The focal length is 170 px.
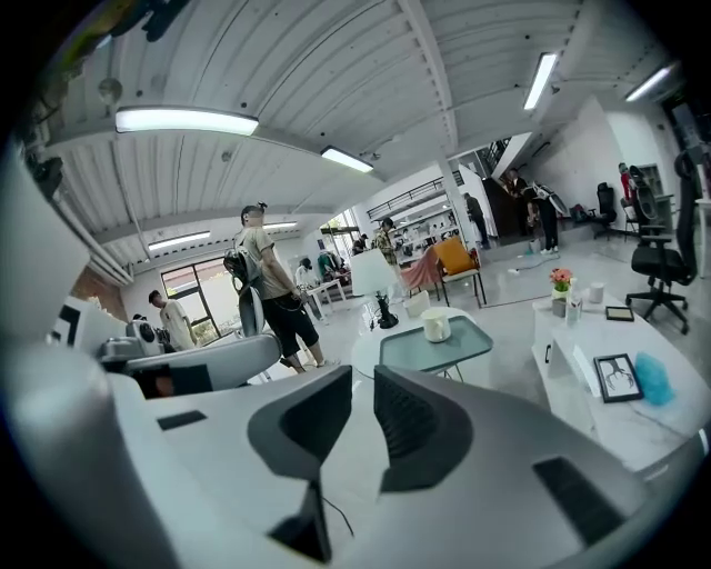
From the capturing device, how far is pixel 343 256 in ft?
15.73

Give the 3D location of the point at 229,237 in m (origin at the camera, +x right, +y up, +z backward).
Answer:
(-3.570, 1.253, -3.845)

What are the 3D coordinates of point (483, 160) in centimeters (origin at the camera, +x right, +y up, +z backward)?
(342.9, 338.0, -337.4)

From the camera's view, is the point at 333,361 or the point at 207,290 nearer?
the point at 333,361

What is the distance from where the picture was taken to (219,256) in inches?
149.60

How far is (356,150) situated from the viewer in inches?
98.73

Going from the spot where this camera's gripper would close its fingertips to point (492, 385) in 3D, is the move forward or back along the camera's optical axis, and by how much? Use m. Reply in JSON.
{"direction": "forward", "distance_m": 0.689}

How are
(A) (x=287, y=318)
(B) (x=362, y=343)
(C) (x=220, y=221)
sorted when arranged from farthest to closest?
(C) (x=220, y=221), (A) (x=287, y=318), (B) (x=362, y=343)

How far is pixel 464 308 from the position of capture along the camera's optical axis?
6.237 feet

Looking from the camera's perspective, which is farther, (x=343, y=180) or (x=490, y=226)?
(x=490, y=226)

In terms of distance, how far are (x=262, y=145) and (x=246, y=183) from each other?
35.79 inches

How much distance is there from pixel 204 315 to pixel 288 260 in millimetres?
2742

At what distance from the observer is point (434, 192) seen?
3.15 m

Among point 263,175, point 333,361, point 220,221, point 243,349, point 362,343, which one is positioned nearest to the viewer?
point 243,349

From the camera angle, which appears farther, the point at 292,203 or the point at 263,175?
the point at 292,203

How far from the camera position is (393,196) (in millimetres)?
4361

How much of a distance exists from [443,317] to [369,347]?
12.14 inches

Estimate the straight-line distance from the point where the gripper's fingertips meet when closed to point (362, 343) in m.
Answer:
0.61

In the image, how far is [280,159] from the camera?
2061 mm

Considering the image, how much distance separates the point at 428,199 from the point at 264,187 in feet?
11.22

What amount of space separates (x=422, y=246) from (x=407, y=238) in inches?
16.06

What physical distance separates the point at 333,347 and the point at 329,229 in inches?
140.29

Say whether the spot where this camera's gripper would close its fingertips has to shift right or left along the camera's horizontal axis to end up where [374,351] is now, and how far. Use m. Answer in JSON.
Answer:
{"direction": "right", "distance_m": 0.063}

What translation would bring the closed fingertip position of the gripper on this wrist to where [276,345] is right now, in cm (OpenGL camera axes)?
(-5.6, 0.6, -0.9)

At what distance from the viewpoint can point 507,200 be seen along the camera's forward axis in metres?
3.47

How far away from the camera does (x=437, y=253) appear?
204.6 centimetres

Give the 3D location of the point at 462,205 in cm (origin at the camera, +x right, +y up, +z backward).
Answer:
(213.2, 161.1, -296.9)
